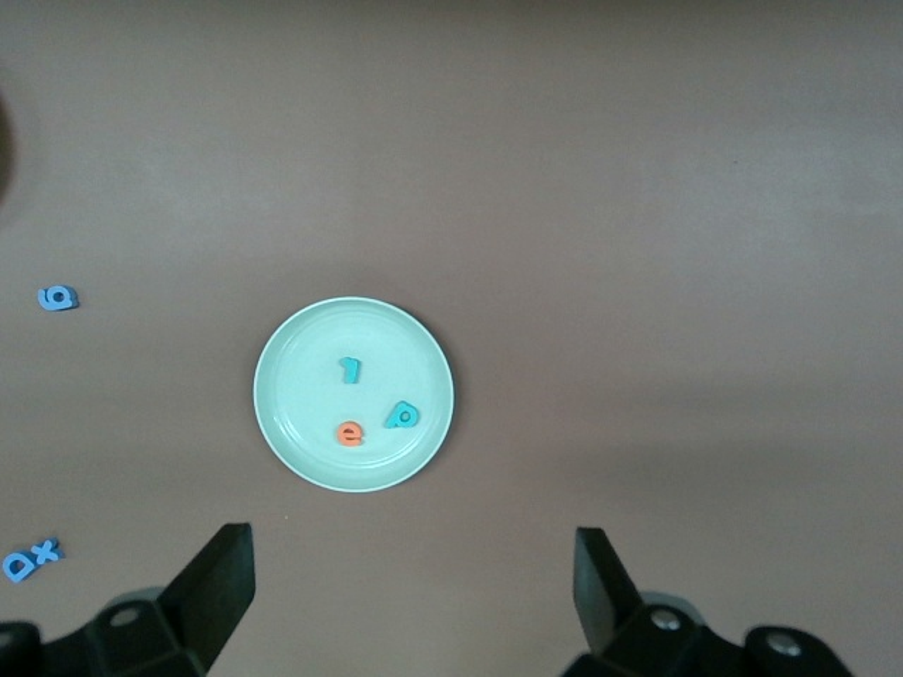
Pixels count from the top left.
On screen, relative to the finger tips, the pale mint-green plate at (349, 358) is higher.
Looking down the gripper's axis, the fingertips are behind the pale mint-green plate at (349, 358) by 39.3 cm.
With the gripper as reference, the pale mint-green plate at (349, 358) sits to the left.
